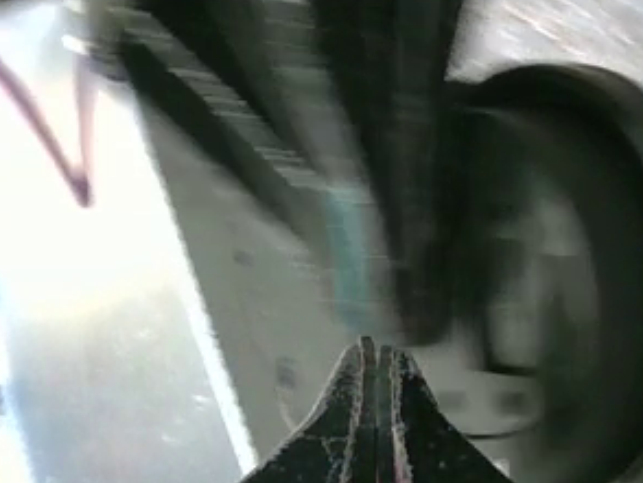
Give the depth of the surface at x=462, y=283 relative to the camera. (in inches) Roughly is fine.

approximately 6 inches

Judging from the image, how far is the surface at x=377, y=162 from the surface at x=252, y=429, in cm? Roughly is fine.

approximately 31 centimeters

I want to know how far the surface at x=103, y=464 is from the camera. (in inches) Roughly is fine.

approximately 23 inches

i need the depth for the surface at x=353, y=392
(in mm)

approximately 119 millimeters

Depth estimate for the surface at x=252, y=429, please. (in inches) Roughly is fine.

approximately 17 inches

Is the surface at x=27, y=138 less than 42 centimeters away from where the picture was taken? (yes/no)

no

